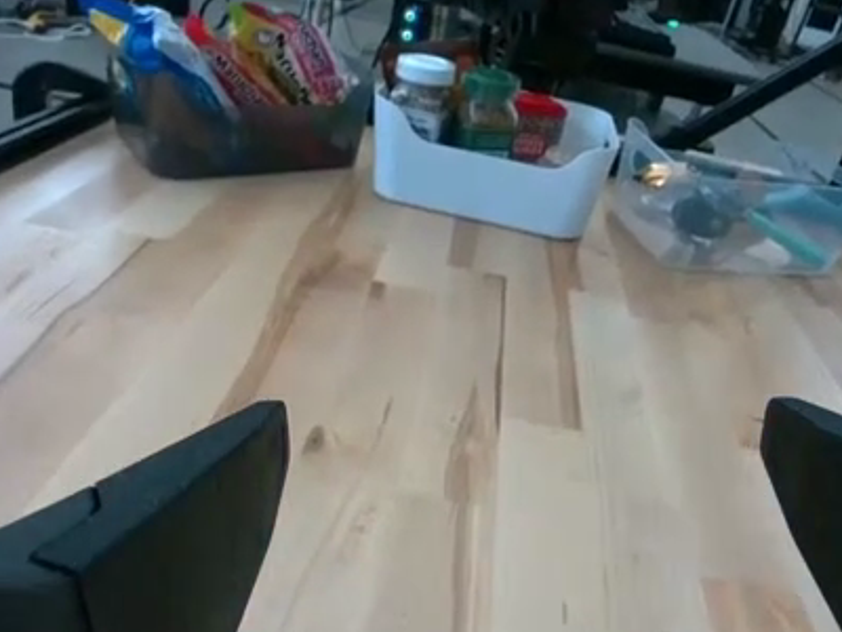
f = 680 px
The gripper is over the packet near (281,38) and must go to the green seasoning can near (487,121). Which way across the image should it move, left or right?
Right.
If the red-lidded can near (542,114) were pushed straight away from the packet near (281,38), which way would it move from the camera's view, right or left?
Right.
